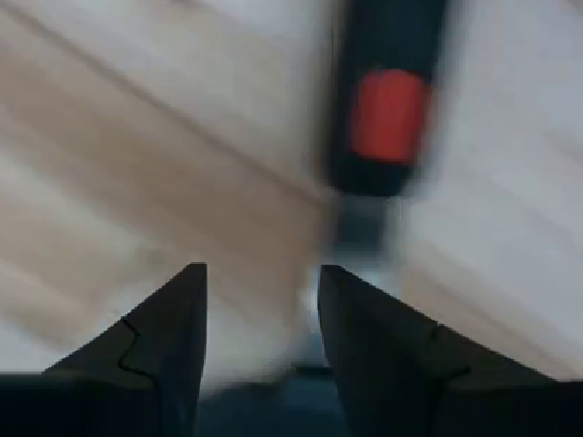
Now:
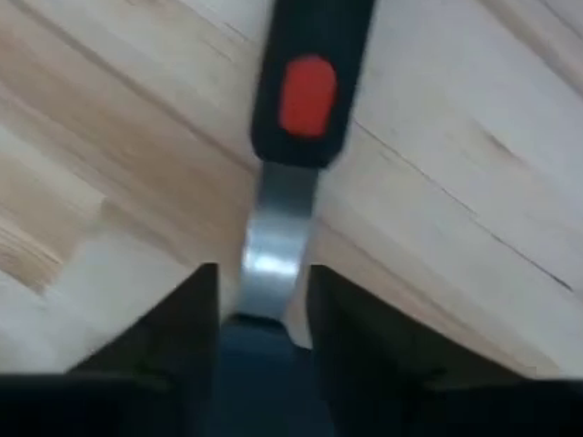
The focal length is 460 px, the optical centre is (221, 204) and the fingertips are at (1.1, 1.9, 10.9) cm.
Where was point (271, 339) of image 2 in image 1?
[326, 390]
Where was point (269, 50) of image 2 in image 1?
[342, 63]
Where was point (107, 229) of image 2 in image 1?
[141, 277]
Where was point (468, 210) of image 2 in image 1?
[557, 230]
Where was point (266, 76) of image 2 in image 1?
[340, 94]
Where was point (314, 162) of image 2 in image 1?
[393, 191]
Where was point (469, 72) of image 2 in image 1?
[557, 79]
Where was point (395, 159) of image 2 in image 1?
[473, 180]
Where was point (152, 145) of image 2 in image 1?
[194, 180]
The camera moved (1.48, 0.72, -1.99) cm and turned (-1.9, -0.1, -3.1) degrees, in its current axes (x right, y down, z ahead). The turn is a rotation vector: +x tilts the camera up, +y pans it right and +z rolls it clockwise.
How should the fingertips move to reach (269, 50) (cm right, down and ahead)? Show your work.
In image 1: (342, 63)
Lens distortion: small
With the camera's turn undone = (342, 63) rotated by (1.9, 0.1, 3.1) degrees = (352, 53)
Parallax in x = 352 − 269 = 83 px
Pixels from centre = 352 − 221 = 131 px
Depth = (focal length × move right − pixels from centre × move ahead) / parallax = (460 × 1.48 − 131 × (-1.99)) / 83 = (680.8 − (-260.69)) / 83 = 941.49 / 83 = 11.3 cm
Right of the camera = (x − centre x) × depth / focal length = (269 − 221) × 11.3 / 460 = 1.2 cm
Down from the camera = (y − centre y) × depth / focal length = (50 − 204) × 11.3 / 460 = -3.8 cm
From the fingertips = (right, down, depth) − fingertips = (1.2, -3.8, 11.3) − (1.1, 1.9, 10.9) = (0.1, -5.7, 0.4) cm
Between the fingers? no
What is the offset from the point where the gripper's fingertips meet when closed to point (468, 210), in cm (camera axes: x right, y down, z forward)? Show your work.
In image 1: (557, 230)
Lens distortion: small
With the camera's turn undone = (557, 230) rotated by (1.9, 0.1, 3.1) degrees = (556, 233)
Parallax in x = 556 − 468 = 88 px
Pixels from centre = 556 − 221 = 335 px
Depth = (focal length × move right − pixels from centre × move ahead) / parallax = (460 × 1.48 − 335 × (-1.99)) / 88 = (680.8 − (-666.65)) / 88 = 1347.45 / 88 = 15.3 cm
Right of the camera = (x − centre x) × depth / focal length = (468 − 221) × 15.3 / 460 = 8.2 cm
Down from the camera = (y − centre y) × depth / focal length = (210 − 204) × 15.3 / 460 = 0.2 cm
From the fingertips = (right, down, depth) − fingertips = (8.2, 0.2, 15.3) − (1.1, 1.9, 10.9) = (7.1, -1.7, 4.4) cm
Between the fingers? no
